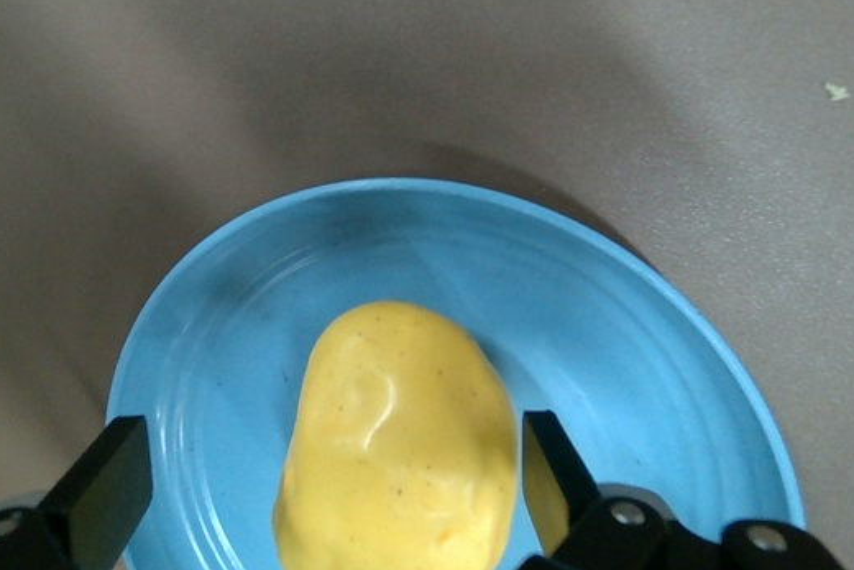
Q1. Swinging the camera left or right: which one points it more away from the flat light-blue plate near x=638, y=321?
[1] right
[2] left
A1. 2

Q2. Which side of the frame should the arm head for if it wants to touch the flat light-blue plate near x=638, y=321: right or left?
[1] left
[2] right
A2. 2

